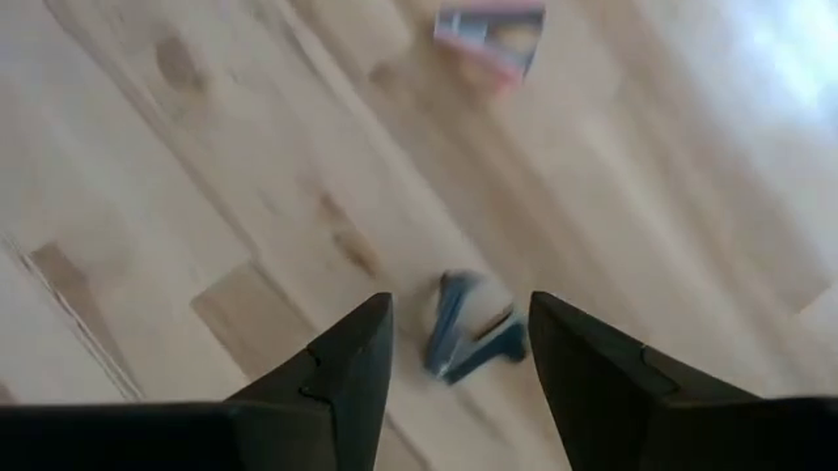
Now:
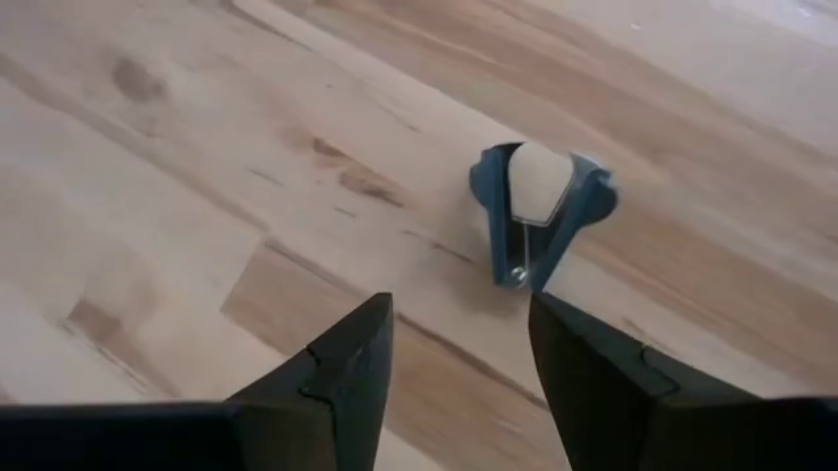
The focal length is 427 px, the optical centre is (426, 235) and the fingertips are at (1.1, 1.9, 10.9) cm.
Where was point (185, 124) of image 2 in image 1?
[211, 126]
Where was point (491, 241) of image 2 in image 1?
[433, 333]
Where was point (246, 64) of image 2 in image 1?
[289, 101]
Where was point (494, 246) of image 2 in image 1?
[434, 338]
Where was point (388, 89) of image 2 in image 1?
[400, 178]
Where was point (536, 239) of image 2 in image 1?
[464, 345]
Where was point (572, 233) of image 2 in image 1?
[492, 354]
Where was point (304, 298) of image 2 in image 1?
[270, 321]
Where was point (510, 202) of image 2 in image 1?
[458, 312]
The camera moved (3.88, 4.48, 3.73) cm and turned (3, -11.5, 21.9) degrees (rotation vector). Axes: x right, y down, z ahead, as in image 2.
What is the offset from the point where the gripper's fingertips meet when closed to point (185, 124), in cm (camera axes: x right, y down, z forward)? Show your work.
In image 1: (211, 126)
Lens distortion: small
Without the rotation = (211, 126) rotated by (-3, 11.5, -21.9) degrees = (291, 222)
Disparity in x = 291 - 185 = 106 px
Pixels from centre = 291 - 426 = -135 px
Depth = (focal length * move right - pixels from centre * move ahead) / disparity = (427 * 3.88 - (-135) * 3.73) / 106 = (1656.76 - (-503.55)) / 106 = 2160.31 / 106 = 20.4 cm
Right of the camera: about -11.7 cm
Down from the camera: about -5.4 cm
Offset = (right, down, depth) - fingertips = (-11.7, -5.4, 20.4) - (1.1, 1.9, 10.9) = (-12.8, -7.3, 9.5) cm
Between the fingers? no
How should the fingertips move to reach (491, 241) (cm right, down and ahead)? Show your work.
In image 1: (433, 333)
Lens distortion: small
Without the rotation = (433, 333) rotated by (-3, 11.5, -21.9) degrees = (561, 333)
Disparity in y = 333 - 241 = 92 px
Pixels from centre = 333 - 235 = 98 px
Depth = (focal length * move down - pixels from centre * move ahead) / disparity = (427 * 4.48 - 98 * 3.73) / 92 = (1912.96 - 365.54) / 92 = 1547.42 / 92 = 16.8 cm
Right of the camera = (x - centre x) * depth / focal length = (491 - 426) * 16.8 / 427 = 2.6 cm
Down from the camera = (y - centre y) * depth / focal length = (241 - 235) * 16.8 / 427 = 0.2 cm
Offset = (right, down, depth) - fingertips = (2.6, 0.2, 16.8) - (1.1, 1.9, 10.9) = (1.5, -1.7, 5.9) cm
Between the fingers? no
